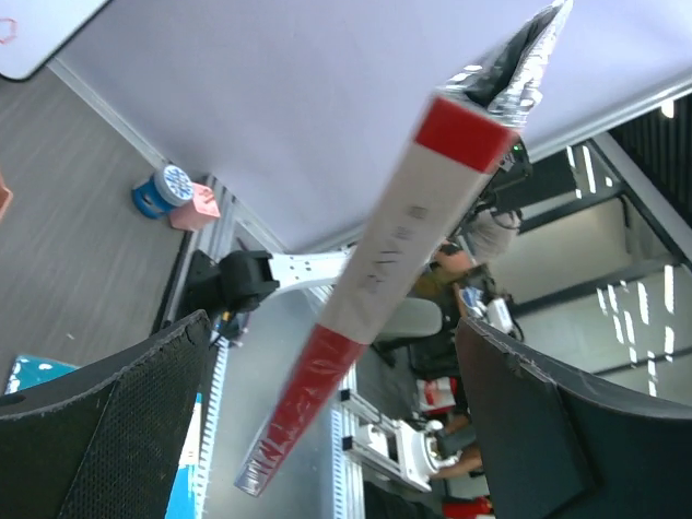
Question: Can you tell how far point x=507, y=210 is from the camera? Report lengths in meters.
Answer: 1.037 metres

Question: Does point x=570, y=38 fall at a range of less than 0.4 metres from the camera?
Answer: no

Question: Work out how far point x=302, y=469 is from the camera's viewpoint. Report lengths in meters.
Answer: 0.785 metres

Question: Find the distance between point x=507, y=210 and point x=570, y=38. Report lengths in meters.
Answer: 0.418 metres

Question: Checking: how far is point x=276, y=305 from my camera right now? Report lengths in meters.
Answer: 0.926 metres

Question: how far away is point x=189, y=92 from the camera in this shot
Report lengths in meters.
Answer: 0.768 metres

